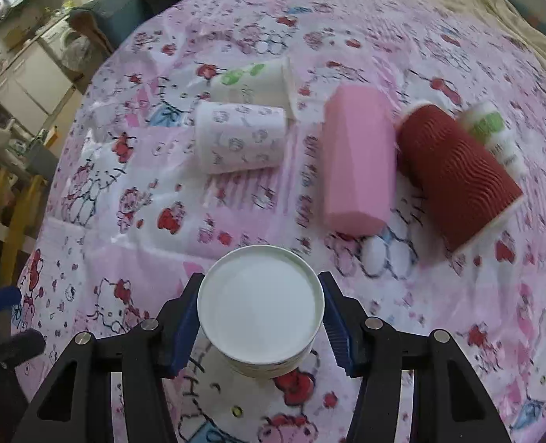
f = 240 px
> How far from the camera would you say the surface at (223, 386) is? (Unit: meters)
0.147 m.
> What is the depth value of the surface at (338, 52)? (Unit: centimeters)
28.0 cm.
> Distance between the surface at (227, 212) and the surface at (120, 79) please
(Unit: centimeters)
34.6 cm.
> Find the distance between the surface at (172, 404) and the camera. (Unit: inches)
5.5 in.
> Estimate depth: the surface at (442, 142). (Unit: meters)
0.148 m.
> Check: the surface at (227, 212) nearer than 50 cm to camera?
Yep.
